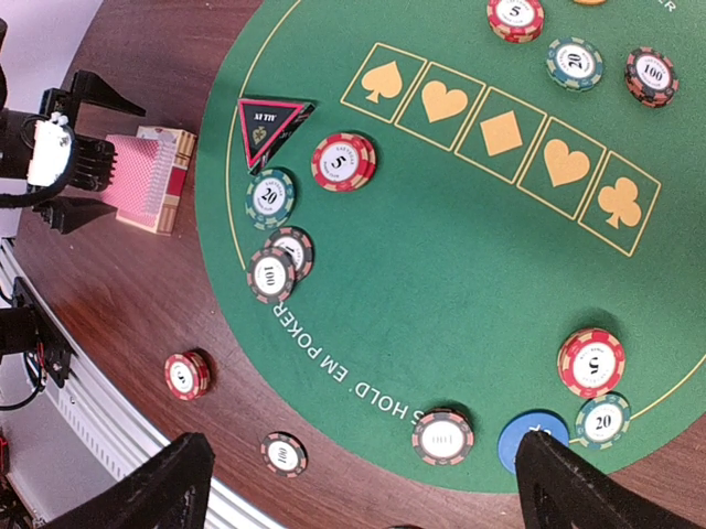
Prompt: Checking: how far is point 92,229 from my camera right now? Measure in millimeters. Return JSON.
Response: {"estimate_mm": 345}

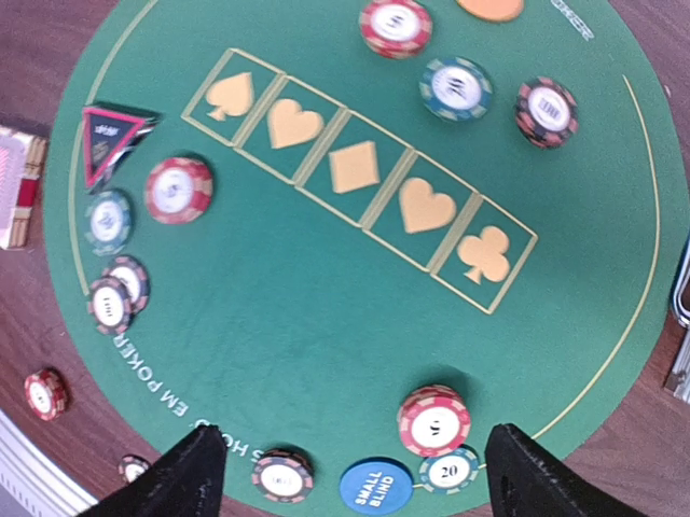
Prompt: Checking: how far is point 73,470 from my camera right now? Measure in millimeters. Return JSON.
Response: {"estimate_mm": 226}

